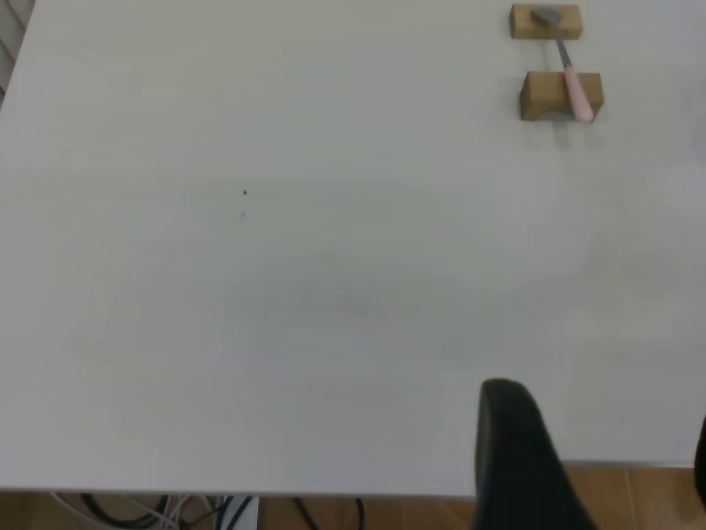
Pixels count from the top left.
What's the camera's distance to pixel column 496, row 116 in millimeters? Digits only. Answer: 576
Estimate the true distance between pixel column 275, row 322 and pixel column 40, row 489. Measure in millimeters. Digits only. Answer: 187
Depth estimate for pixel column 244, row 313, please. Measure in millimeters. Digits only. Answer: 497
